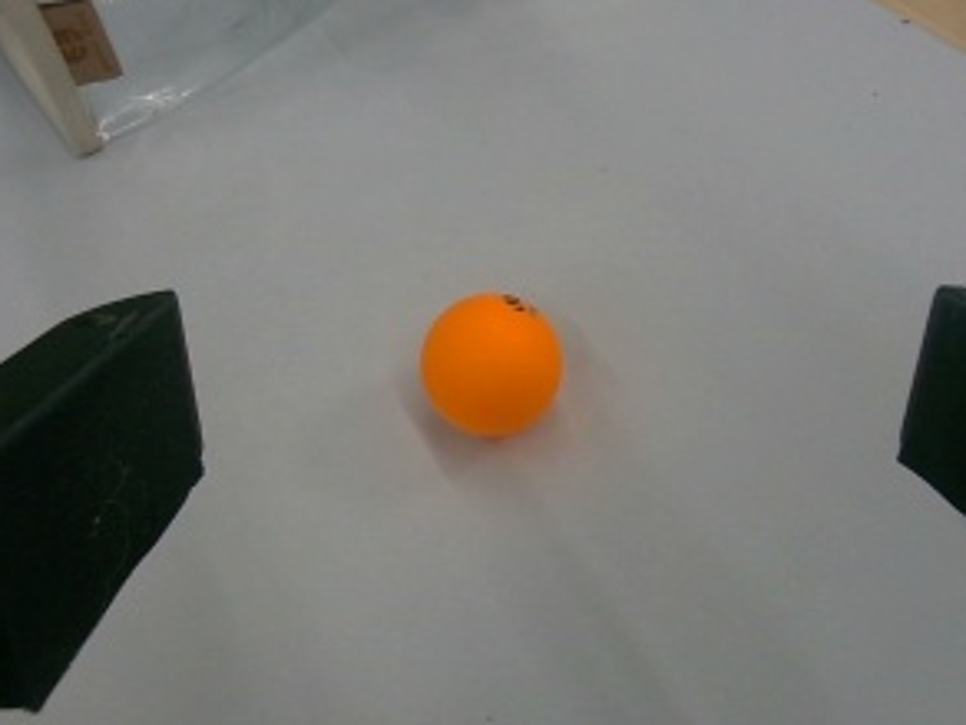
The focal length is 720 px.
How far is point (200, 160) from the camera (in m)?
0.284
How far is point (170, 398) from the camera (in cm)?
8.2
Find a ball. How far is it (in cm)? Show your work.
Location: (491, 365)
Edge pixels: (492, 292), (492, 438)
Span in the image = 438 - 292 = 146 px
Real span ≈ 4.0 cm
Depth = focal length * real span / span in the image = 720 * 4.0 / 146 = 19.7 cm
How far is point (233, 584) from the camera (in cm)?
19.2
